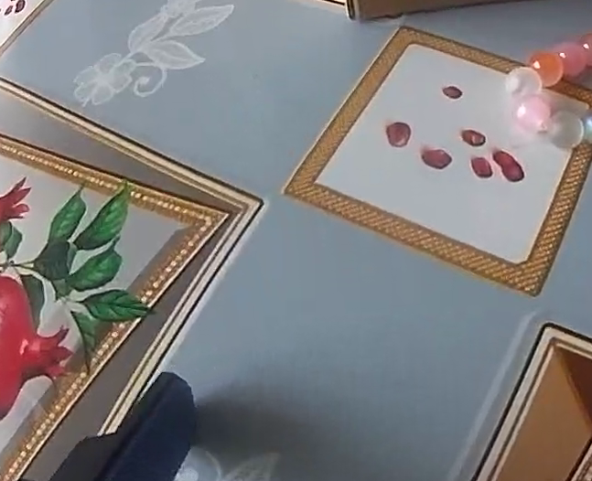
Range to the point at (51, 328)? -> 13.5 cm.
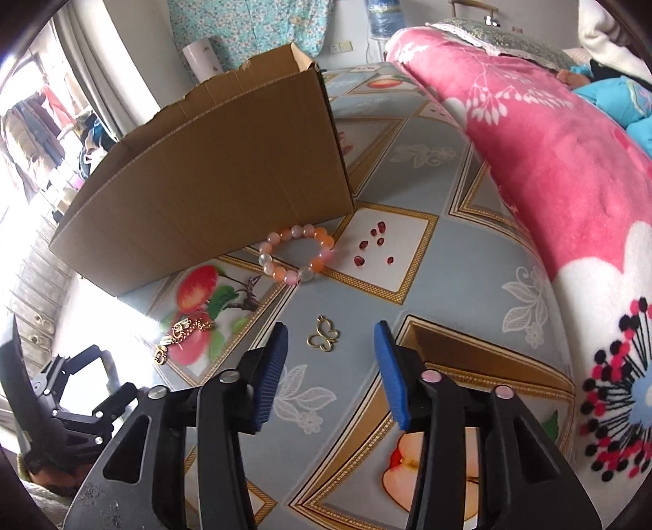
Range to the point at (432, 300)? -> 13.0 cm.
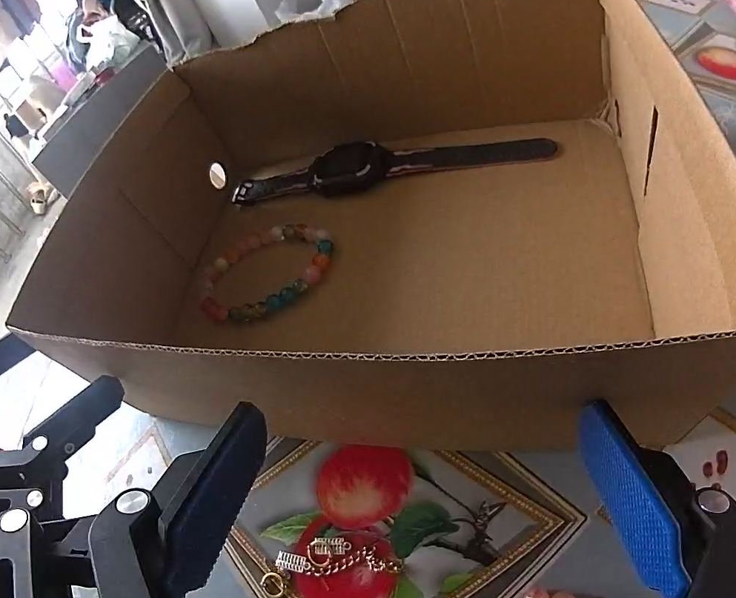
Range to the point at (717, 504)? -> 5.8 cm.
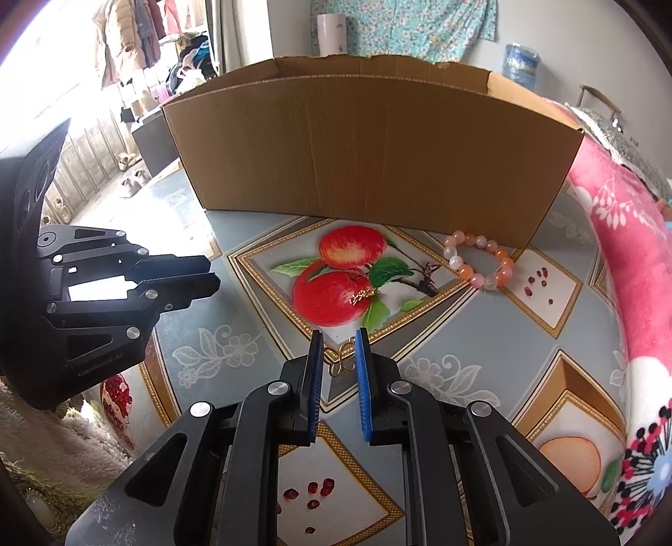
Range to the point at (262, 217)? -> 20.4 cm.
